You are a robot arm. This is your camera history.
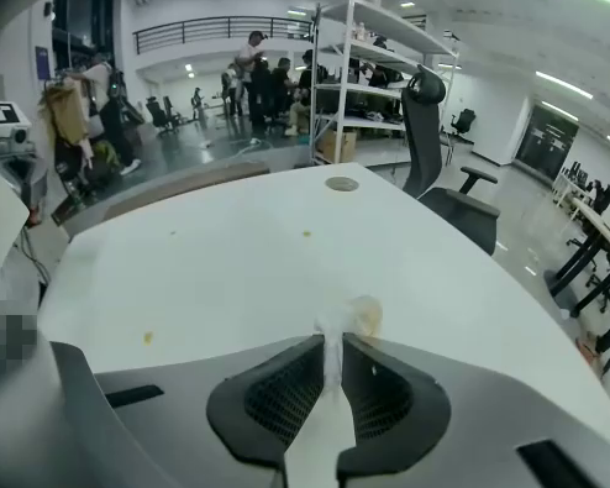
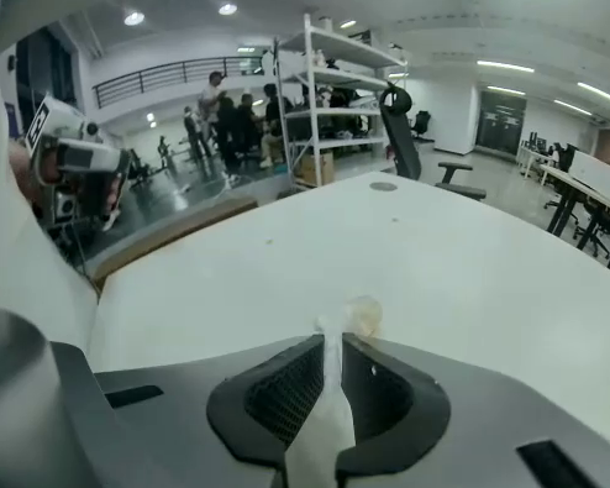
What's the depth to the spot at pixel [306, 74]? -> 58.6 in
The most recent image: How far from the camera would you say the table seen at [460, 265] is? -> 6.2 in
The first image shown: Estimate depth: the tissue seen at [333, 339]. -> 4.2 in
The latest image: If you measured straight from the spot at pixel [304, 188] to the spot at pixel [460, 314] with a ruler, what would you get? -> 97.6 in
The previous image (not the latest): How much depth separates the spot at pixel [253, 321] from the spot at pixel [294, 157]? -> 86.6 in
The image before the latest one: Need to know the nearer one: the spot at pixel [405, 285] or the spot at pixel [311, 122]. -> the spot at pixel [405, 285]
